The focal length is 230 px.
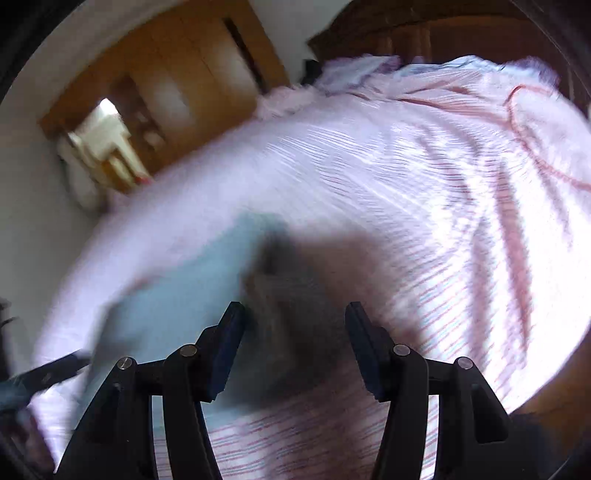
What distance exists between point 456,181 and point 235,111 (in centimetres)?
253.9

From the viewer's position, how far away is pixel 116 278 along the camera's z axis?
389mm

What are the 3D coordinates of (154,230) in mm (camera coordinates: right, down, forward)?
(-334, -45, 471)

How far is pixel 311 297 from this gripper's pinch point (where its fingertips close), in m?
0.052

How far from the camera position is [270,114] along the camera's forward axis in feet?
3.568

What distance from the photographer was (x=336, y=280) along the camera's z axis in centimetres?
18.4

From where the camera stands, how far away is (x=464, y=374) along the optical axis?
55mm

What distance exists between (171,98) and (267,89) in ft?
3.541

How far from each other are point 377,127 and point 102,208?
3172 millimetres

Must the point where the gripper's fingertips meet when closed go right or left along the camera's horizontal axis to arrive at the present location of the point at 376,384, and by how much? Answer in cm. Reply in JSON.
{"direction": "right", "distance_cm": 2.8}

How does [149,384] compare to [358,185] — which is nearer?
[149,384]

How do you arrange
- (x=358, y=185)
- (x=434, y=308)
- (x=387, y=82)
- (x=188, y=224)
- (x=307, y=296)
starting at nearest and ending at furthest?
(x=434, y=308)
(x=307, y=296)
(x=358, y=185)
(x=188, y=224)
(x=387, y=82)

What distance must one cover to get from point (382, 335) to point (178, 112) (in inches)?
109.15

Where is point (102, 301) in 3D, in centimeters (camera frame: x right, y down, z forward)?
(-41.0, 11.2, 34.9)

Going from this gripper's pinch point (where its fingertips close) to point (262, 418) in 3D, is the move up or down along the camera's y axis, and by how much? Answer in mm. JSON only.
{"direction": "down", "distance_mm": 79}

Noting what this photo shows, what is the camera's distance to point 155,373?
0.066 meters

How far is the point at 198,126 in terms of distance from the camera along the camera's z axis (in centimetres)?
210.9

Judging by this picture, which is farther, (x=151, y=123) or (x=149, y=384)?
(x=151, y=123)

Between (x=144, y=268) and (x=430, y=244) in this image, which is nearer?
(x=430, y=244)

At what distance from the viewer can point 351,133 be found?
1.361ft

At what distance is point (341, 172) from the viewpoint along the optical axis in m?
0.310

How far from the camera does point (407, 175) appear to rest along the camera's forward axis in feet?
0.790

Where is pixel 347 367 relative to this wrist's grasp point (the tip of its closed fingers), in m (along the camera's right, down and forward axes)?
(0.034, 0.041, 0.003)

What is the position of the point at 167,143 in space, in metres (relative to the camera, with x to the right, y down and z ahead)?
(-1.476, -1.237, 2.156)

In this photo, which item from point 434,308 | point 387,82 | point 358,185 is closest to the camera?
point 434,308

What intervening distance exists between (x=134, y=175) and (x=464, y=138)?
3.315 meters

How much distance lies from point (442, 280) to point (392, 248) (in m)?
0.054
